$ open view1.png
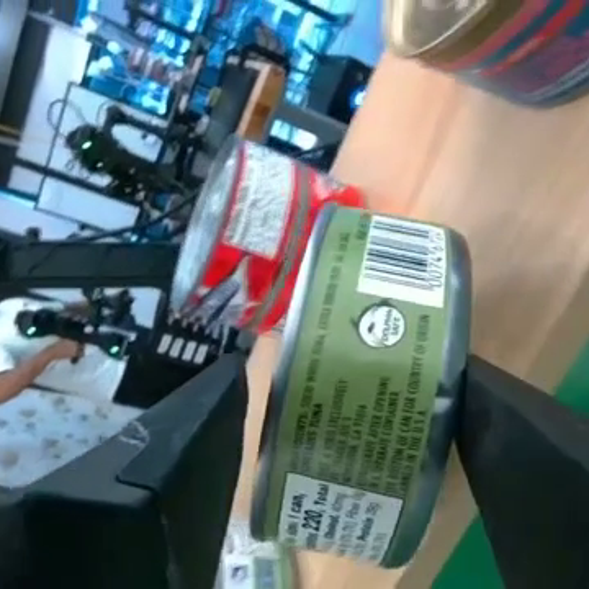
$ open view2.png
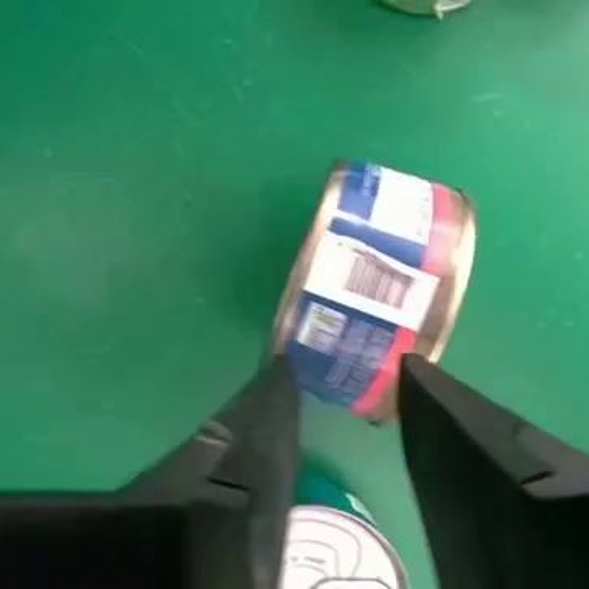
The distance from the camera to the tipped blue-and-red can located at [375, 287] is 11.9 centimeters.
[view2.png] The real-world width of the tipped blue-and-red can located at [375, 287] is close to 3.9 centimeters.
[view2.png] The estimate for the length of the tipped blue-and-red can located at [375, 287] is 6.0 centimeters.
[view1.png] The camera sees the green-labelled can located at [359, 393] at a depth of 9.8 centimeters.
